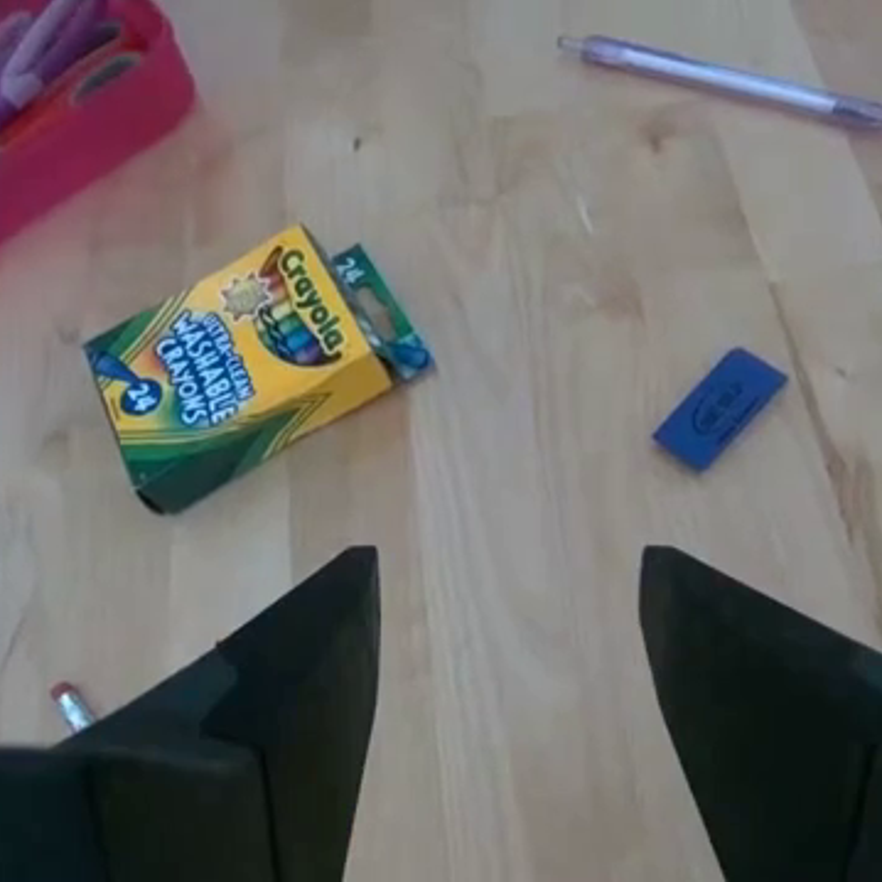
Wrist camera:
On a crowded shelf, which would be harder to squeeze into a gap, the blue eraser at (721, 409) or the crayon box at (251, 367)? the crayon box
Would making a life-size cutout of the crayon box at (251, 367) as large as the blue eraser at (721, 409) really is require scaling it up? no
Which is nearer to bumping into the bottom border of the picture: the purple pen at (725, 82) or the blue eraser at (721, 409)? the blue eraser
